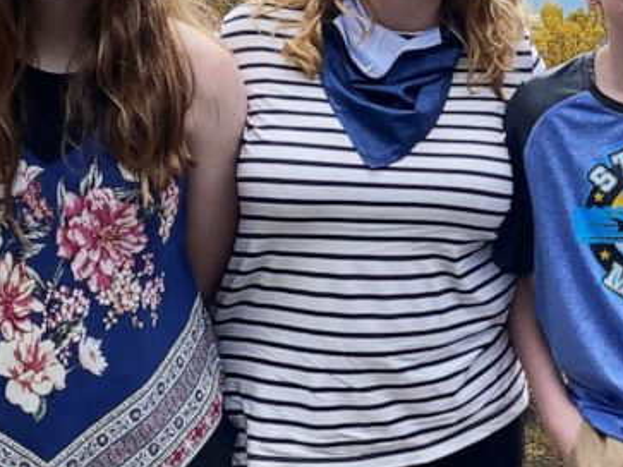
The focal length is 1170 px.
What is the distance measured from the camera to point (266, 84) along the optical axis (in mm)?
2543

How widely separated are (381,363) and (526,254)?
1.51 feet

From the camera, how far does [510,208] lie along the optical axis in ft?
8.48

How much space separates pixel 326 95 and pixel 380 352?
1.82 feet

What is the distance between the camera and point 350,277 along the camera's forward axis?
2437mm

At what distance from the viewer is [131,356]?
2.30 m

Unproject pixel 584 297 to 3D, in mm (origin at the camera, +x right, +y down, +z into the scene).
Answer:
(605, 145, 2567)

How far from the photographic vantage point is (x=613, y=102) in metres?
2.61

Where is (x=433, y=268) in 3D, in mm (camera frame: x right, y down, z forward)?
(257, 75, 2476)

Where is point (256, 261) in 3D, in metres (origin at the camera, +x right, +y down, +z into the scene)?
(-0.11, 0.06, 2.50)

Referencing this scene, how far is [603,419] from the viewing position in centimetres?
253

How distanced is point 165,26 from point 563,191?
3.02 feet

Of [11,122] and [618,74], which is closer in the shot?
[11,122]

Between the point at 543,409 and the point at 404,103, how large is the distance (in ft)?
2.49

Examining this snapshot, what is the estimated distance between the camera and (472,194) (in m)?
2.50

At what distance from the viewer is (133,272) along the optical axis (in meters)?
2.29

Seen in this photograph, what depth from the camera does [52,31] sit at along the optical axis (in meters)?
2.33

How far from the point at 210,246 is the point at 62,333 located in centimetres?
38

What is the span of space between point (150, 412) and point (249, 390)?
0.83 ft
